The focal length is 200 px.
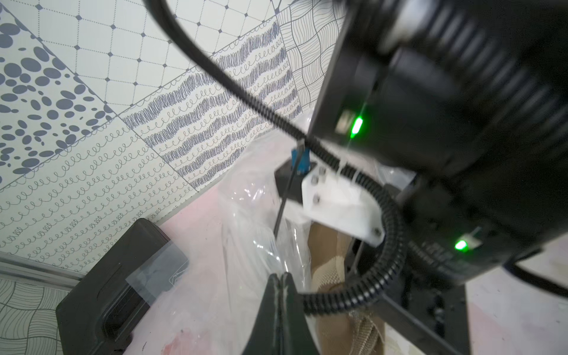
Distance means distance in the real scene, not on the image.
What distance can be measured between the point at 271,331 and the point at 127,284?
486mm

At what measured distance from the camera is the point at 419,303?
0.112m

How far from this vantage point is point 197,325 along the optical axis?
1.229 ft

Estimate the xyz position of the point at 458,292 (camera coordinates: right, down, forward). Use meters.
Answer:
(0.110, 0.069, 0.122)

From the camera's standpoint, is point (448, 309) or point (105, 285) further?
point (105, 285)

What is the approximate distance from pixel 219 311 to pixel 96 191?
1.302 feet

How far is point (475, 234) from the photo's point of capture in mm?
90

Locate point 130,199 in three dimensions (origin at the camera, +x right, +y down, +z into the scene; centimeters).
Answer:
(-39.7, 6.7, 52.6)

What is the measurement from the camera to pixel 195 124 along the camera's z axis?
50.8 cm

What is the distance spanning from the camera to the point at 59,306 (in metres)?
0.424

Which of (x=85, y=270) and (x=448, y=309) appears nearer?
(x=448, y=309)

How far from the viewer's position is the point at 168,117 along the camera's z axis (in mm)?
470

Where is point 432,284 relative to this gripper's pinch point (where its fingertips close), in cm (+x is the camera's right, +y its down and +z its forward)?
(8.8, 1.0, 2.0)

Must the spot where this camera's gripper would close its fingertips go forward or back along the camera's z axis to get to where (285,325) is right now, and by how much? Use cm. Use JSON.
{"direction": "back", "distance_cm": 2.9}

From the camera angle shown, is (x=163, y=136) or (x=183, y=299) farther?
(x=163, y=136)

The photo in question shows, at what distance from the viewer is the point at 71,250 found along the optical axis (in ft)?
1.704

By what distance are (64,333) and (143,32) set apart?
22.01 inches

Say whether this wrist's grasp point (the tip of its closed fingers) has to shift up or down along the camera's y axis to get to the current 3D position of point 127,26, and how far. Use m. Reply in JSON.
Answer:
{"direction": "up", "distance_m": 0.300}

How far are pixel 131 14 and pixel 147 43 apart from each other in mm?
42

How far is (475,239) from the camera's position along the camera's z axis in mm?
91

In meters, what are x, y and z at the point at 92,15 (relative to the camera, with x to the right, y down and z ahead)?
(-0.316, -0.248, 0.333)

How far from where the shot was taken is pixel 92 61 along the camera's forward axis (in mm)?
361

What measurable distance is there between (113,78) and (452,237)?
541 millimetres

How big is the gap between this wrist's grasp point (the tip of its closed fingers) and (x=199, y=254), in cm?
43.6

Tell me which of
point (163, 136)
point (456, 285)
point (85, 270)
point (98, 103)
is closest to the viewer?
point (456, 285)

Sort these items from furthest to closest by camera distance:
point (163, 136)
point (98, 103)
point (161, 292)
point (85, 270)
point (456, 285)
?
point (85, 270) → point (163, 136) → point (161, 292) → point (98, 103) → point (456, 285)

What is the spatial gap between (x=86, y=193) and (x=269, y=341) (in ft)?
1.993
